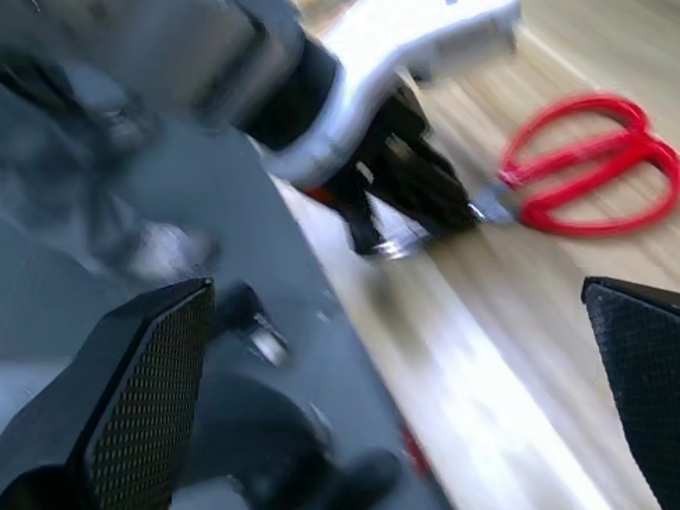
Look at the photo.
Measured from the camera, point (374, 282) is 29 centimetres away.
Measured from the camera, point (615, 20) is 33 centimetres away.
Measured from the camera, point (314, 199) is 25 centimetres away.
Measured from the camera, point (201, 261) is 126 centimetres away.
